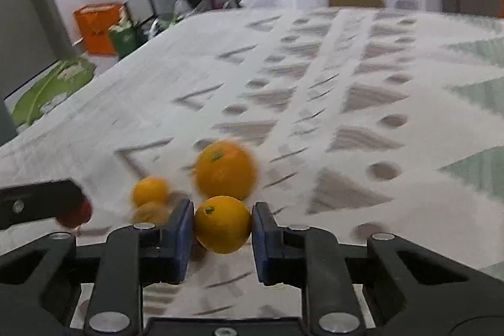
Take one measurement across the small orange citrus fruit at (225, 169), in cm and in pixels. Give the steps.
Physical span ≈ 3.7 cm
Endpoints: (194, 167), (256, 171)
Span in pixels = √((256 - 194)² + (171 - 167)²) = 62 px
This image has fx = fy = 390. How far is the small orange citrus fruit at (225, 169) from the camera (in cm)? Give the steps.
Depth = focal length · physical span / span in pixels = 390 · 3.7 / 62 = 23.3 cm
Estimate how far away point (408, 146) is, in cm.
23.8
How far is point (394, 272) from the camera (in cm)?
7.2
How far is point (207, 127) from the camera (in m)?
0.31
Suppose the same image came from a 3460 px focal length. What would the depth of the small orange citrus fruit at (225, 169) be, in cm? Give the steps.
Depth = focal length · physical span / span in pixels = 3460 · 3.7 / 62 = 206.5 cm
